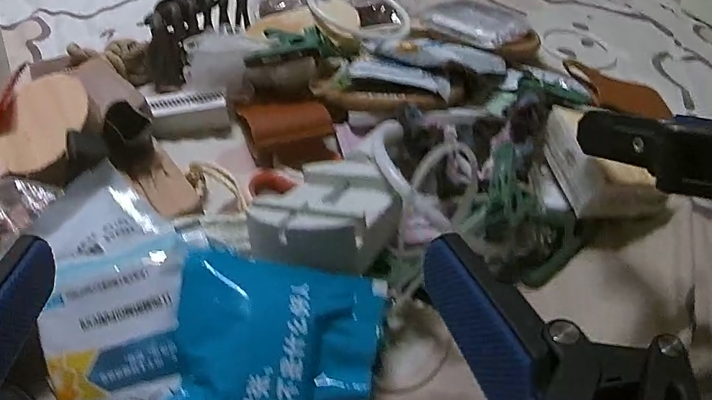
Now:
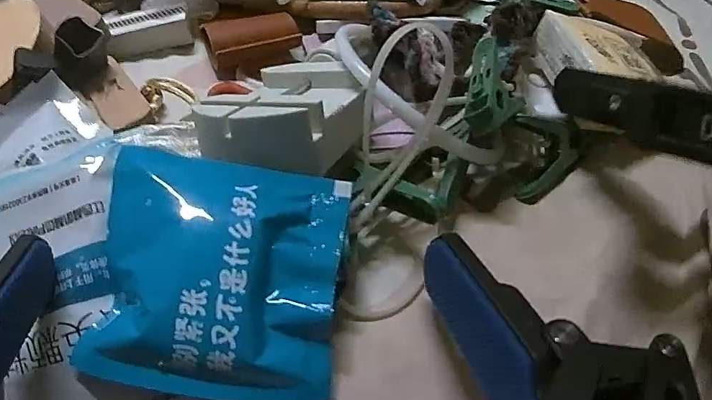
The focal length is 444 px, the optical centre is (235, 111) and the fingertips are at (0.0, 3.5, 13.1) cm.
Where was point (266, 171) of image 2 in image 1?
[313, 271]
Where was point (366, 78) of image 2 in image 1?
[403, 189]
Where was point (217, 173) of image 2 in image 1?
[274, 274]
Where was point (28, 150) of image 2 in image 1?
[90, 238]
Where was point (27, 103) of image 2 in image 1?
[84, 190]
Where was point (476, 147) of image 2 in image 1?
[492, 242]
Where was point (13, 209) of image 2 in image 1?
[83, 297]
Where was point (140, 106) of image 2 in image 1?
[187, 194]
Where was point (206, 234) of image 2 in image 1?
[268, 328]
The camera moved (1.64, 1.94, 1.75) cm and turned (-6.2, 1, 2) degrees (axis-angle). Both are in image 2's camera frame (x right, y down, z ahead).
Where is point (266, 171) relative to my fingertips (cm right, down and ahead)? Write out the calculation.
In image 1: (313, 271)
Lens distortion: too large to triangulate
Depth ≈ 12.1 cm
Right of the camera = (x − centre x) × depth / focal length = (266 − 235) × 12.1 / 444 = 0.8 cm
Down from the camera = (y − centre y) × depth / focal length = (171 − 111) × 12.1 / 444 = 1.6 cm
From the fingertips = (right, down, depth) − fingertips = (0.8, 1.6, 12.1) − (0.0, 3.5, 13.1) = (0.8, -1.9, -1.0) cm
Would the fingertips close on that exact spot? no
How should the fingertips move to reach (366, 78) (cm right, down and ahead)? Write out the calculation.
In image 1: (403, 189)
Lens distortion: too large to triangulate
Depth ≈ 14.0 cm
Right of the camera ≈ 4.3 cm
Down from the camera ≈ -1.1 cm
From the fingertips = (right, down, depth) − fingertips = (4.3, -1.1, 14.0) − (0.0, 3.5, 13.1) = (4.3, -4.6, 0.9) cm
Would the fingertips close on that exact spot? no
